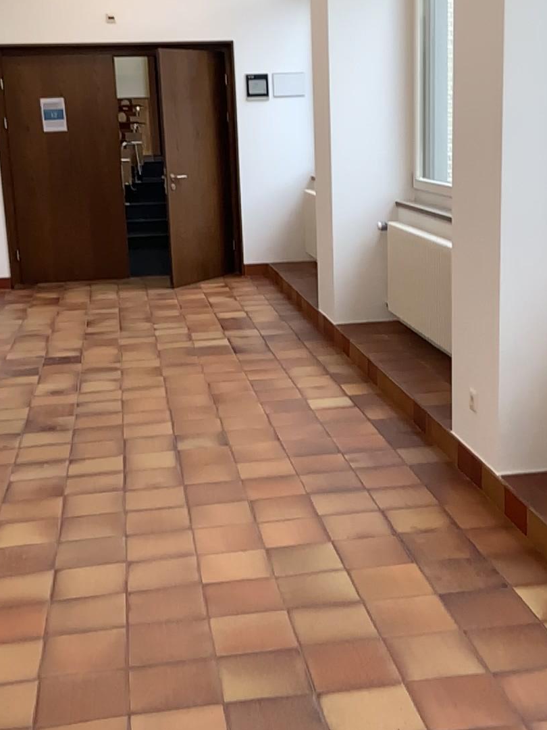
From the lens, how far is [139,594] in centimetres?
360

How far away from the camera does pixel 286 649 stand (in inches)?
126

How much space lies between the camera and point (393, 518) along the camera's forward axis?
13.8 feet

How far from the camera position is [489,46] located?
400 centimetres

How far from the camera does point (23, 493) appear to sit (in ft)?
15.2

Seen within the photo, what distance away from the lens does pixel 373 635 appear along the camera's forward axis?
3274mm

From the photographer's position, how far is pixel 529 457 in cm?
431

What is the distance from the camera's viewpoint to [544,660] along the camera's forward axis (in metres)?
3.09
